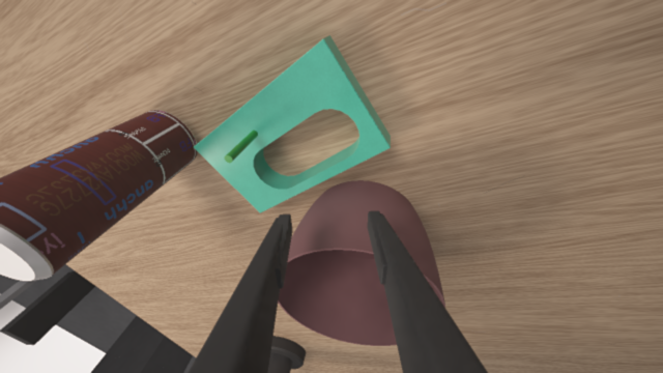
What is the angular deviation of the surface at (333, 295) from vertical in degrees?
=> 5 degrees.
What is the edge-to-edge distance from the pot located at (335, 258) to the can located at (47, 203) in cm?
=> 11 cm.
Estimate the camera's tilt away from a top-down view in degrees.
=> 37 degrees.
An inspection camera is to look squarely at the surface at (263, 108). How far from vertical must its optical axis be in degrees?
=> 0 degrees.
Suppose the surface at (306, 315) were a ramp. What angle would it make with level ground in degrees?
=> 90 degrees.
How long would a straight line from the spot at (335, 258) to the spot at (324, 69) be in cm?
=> 19 cm.
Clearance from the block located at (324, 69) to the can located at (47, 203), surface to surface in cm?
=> 1 cm.
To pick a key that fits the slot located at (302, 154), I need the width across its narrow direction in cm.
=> 4 cm.
